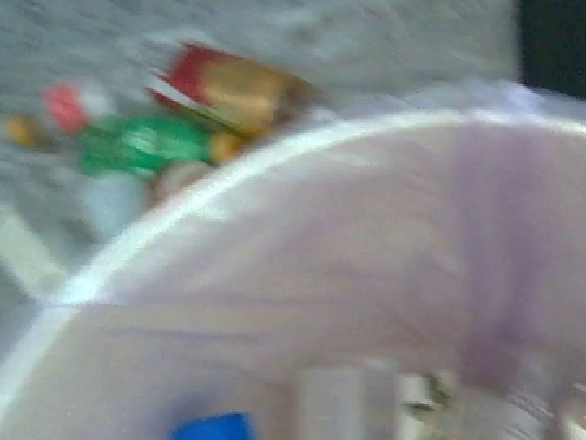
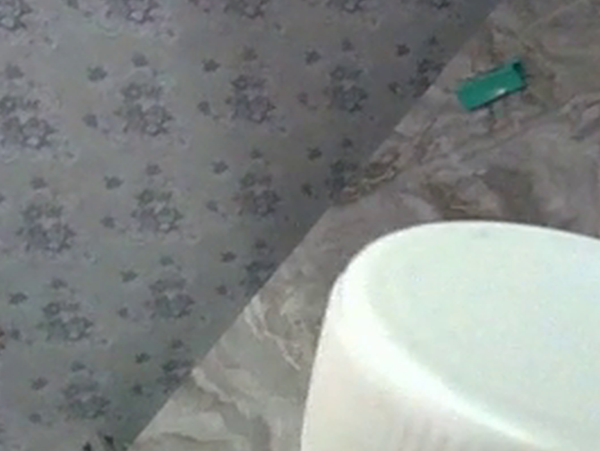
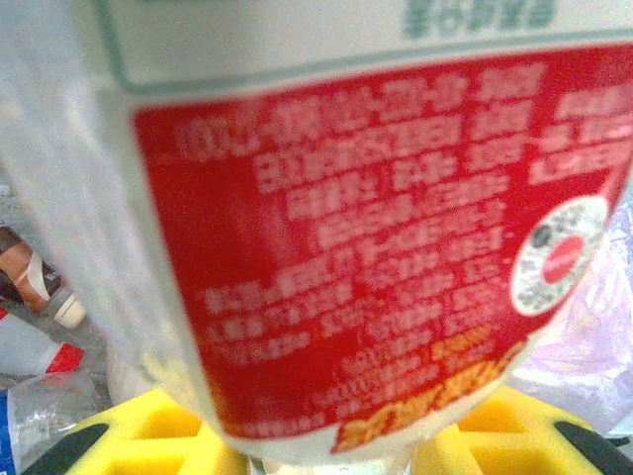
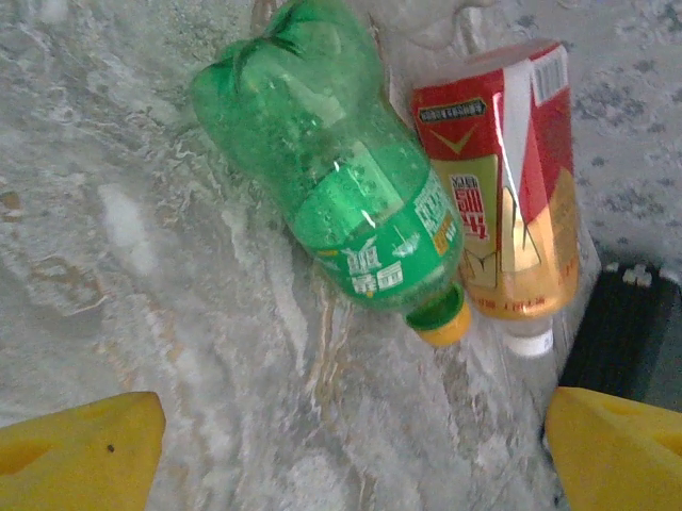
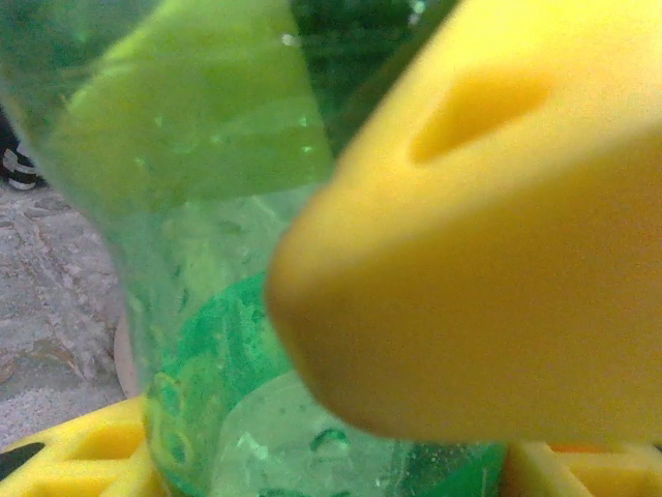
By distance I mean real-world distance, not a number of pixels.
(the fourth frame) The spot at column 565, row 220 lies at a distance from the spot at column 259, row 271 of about 6.2 inches.
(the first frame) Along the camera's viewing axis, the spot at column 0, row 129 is 29.1 inches out.
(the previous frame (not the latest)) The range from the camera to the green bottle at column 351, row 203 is 5.5 inches.
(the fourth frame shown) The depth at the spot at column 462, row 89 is 7.3 inches.
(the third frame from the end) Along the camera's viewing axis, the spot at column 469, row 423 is 2.8 inches out.
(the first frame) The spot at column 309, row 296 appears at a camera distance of 9.3 inches.
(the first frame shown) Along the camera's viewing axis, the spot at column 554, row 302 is 9.6 inches out.
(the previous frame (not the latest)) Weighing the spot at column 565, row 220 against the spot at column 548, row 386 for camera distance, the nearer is the spot at column 565, row 220.
